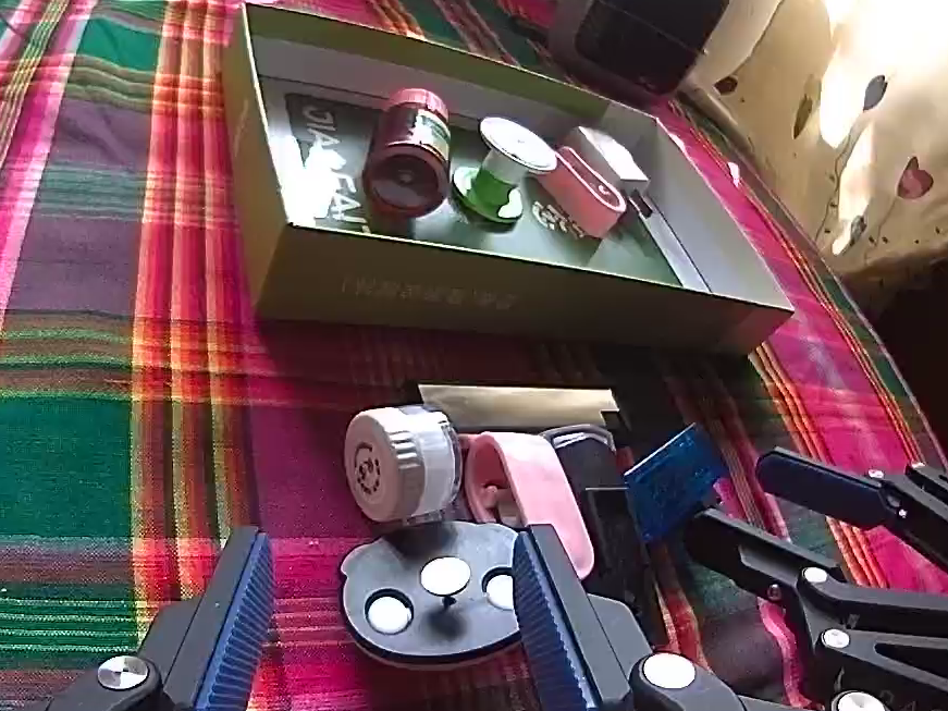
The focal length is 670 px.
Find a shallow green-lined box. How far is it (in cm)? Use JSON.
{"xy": [410, 281], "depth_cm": 19.1}
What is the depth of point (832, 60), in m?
0.534
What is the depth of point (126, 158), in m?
0.214
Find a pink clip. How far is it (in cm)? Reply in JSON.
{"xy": [513, 477], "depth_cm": 16.4}
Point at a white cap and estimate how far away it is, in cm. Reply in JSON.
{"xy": [398, 453], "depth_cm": 15.0}
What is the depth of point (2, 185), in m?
0.185
